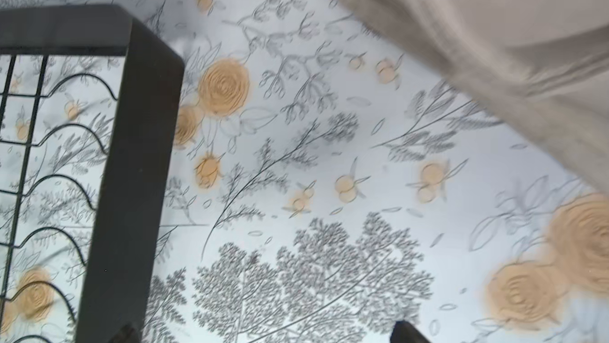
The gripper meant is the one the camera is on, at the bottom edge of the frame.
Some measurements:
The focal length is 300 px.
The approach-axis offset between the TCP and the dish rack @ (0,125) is 19.5 centimeters.
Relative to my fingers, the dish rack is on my left.
